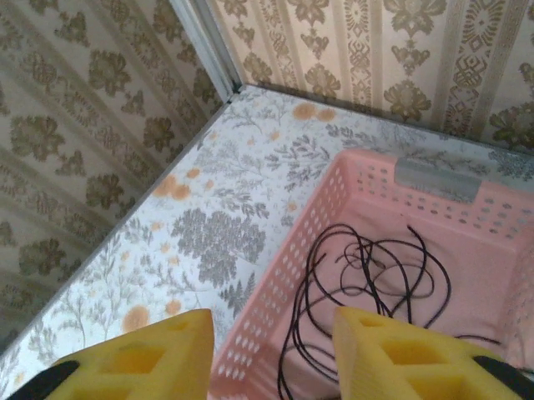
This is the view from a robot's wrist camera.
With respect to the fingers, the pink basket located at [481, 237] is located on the right.
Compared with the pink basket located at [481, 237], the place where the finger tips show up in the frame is lower.
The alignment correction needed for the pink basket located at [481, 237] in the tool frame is 0.230 m right and 0.114 m down.
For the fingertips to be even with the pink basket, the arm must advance 0.228 m.
